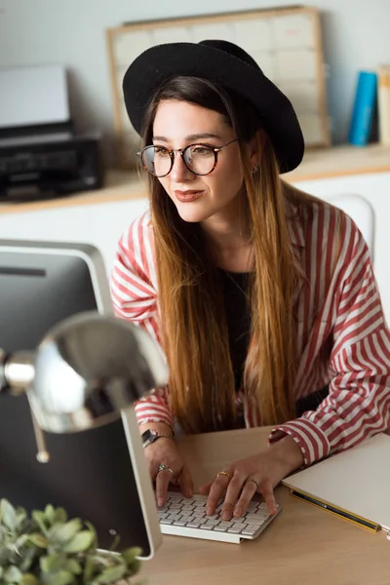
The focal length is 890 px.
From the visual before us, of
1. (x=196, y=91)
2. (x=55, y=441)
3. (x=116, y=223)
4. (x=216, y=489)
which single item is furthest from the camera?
(x=116, y=223)

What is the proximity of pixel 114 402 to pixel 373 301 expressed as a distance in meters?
1.02

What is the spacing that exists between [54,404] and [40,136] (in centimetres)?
264

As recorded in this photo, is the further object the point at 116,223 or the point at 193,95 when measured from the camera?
the point at 116,223

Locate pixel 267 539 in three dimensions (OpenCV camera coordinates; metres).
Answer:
(0.09, 0.31, 1.10)

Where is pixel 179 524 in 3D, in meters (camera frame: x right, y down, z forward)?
(-0.02, 0.30, 1.13)

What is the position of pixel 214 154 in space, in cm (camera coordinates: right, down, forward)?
(3, -23, 149)

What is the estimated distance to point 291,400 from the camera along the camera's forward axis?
5.22ft

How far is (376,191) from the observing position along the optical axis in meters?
3.01

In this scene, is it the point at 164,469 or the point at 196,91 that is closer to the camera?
the point at 164,469

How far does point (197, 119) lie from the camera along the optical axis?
1477 millimetres

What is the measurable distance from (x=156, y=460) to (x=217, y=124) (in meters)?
0.57

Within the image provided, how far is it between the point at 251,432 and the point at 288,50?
2.18 metres

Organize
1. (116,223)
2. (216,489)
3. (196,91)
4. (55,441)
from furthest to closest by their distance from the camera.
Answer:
(116,223) → (196,91) → (216,489) → (55,441)

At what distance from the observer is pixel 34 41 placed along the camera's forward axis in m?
3.31

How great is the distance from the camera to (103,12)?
3.29m

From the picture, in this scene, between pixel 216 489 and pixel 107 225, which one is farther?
pixel 107 225

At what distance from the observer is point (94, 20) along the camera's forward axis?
3.29 m

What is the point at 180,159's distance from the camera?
4.79ft

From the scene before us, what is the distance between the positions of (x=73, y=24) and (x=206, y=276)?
197 cm

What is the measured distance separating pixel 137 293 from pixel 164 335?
0.10 m

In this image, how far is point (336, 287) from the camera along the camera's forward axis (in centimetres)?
156

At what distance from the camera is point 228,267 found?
66.1 inches
